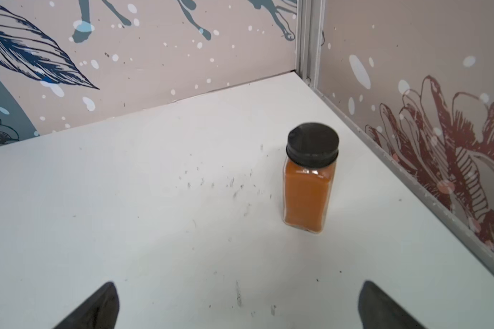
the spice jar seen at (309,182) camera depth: 21 centimetres
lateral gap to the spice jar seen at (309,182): right by 6 centimetres
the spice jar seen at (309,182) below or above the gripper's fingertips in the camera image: above
